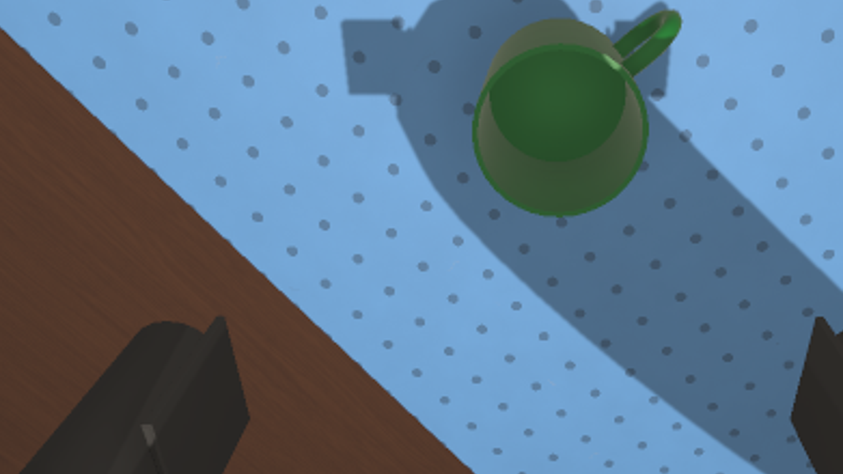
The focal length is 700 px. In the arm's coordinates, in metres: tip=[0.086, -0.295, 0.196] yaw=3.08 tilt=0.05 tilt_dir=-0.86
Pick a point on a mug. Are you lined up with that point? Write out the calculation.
Mug: at (565, 113)
Going straight down, the gripper lands at: (538, 47)
Error right in the image: about 0.017 m
Error up in the image: about -0.054 m
Image right, in the arm's axes = (cos(yaw), sin(yaw)) = (cos(3.08), sin(3.08)) = (-0.998, 0.062)
Image up, in the arm's axes = (-sin(yaw), cos(yaw)) = (-0.062, -0.998)
Move = error right * image right + error up * image up = 0.017 * (-0.998, 0.062) + (-0.054) * (-0.062, -0.998) = (-0.014, 0.055) m
Target = tip + move = (0.086, -0.295) + (-0.014, 0.055) = (0.072, -0.240) m
Distance to move = sqrt((-0.014)^2 + 0.055^2) = 0.057 m
Lined up (within 0.02 m)? 0.057 >= 0.02, so no
